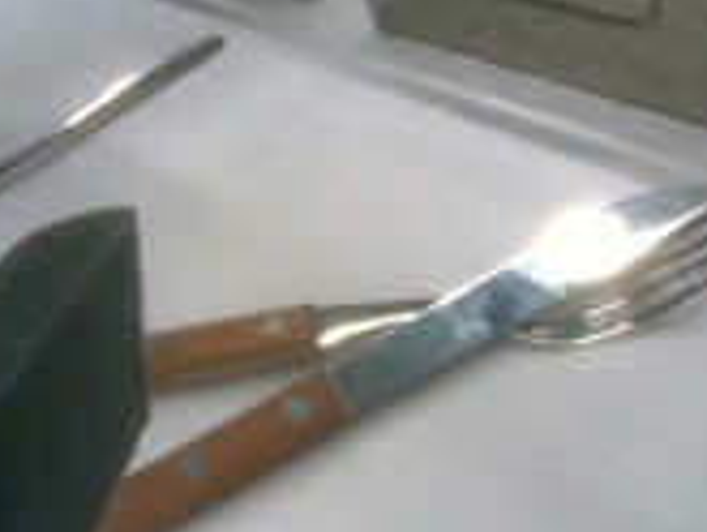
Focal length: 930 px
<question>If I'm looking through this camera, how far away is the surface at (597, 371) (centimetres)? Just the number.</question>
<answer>21.5</answer>
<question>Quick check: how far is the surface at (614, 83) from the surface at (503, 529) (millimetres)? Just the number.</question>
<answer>133</answer>
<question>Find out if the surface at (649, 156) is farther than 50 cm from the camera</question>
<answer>no</answer>
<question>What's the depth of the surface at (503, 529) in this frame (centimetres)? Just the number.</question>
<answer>19.8</answer>
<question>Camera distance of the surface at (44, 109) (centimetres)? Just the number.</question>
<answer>35.5</answer>
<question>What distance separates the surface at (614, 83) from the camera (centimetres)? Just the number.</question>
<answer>26.3</answer>
